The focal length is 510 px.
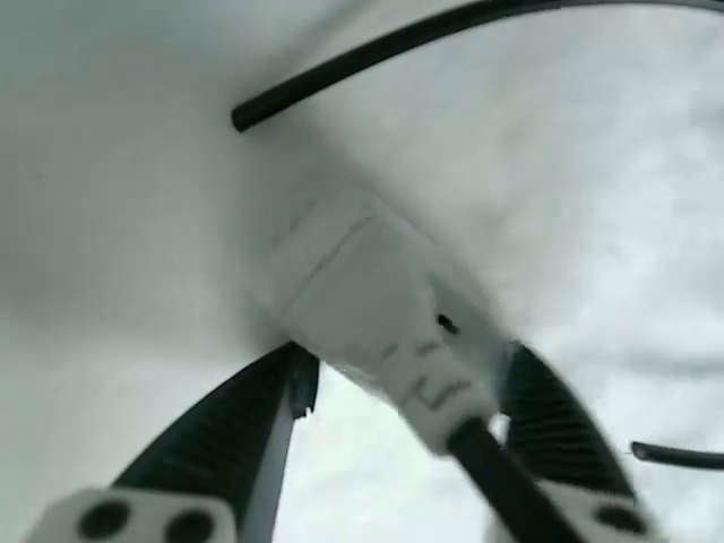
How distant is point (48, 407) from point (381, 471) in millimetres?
80

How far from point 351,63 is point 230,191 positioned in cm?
3.4

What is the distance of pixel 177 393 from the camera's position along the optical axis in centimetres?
11.5

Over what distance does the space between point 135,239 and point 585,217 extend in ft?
0.318

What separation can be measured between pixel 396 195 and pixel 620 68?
0.052m

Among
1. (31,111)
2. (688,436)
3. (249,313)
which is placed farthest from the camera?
(688,436)

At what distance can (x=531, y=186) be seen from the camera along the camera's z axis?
112 millimetres

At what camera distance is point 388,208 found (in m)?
0.108

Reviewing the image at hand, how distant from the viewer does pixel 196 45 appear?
9.1 cm

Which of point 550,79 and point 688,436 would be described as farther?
point 688,436

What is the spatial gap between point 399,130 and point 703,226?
0.079 metres

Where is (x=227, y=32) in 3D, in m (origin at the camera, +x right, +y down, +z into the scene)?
(-0.023, -0.041, 0.091)

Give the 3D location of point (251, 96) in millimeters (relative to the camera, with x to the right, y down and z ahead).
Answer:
(-19, -31, 96)

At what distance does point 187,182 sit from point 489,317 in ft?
0.242

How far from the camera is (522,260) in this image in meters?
0.118

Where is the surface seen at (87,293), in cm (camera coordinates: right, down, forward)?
(-5.4, 0.6, 10.3)

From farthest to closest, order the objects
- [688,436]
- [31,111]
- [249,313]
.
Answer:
[688,436]
[249,313]
[31,111]

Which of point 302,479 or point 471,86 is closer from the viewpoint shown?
point 471,86

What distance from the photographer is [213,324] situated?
4.35 inches

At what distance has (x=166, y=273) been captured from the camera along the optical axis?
10.5 cm

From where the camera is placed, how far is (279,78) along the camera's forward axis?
0.313 ft

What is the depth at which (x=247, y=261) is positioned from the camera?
107 millimetres
